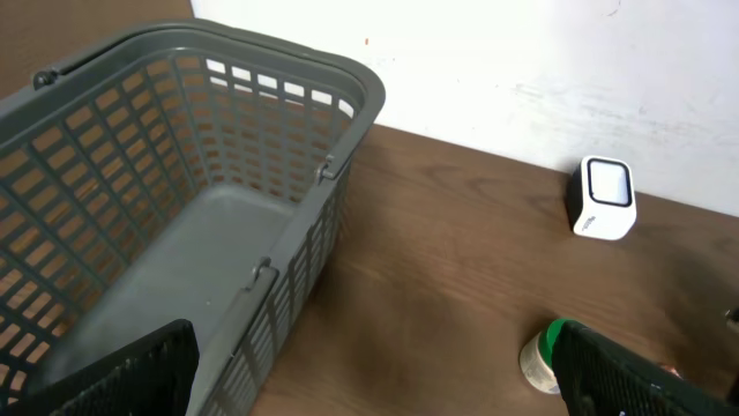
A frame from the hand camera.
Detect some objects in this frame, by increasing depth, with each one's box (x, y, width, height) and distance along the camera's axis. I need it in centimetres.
1. white container with green lid: [520, 319, 50, 75], 44.4 cm
2. gray plastic basket: [0, 21, 385, 394], 50.9 cm
3. white and black cube: [566, 156, 70, 84], 60.6 cm

